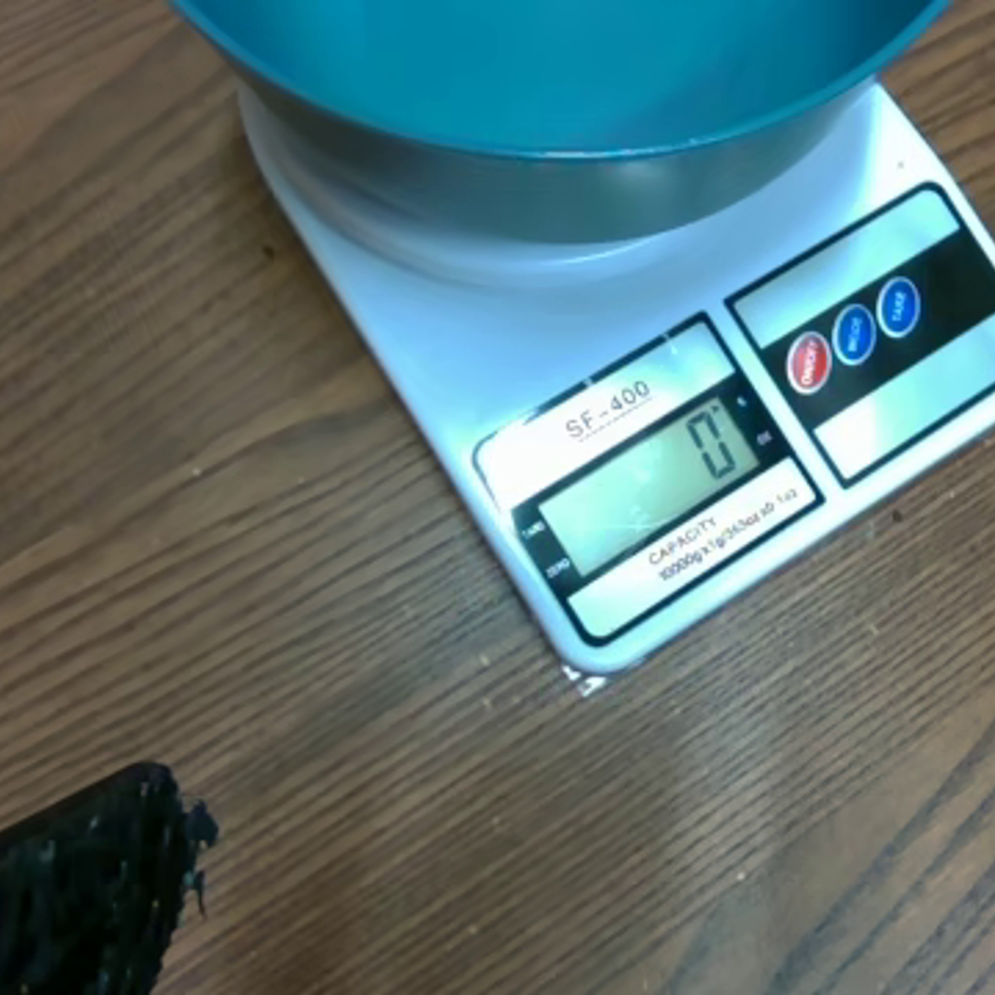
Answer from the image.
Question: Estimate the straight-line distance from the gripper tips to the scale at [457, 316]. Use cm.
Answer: 14.9 centimeters

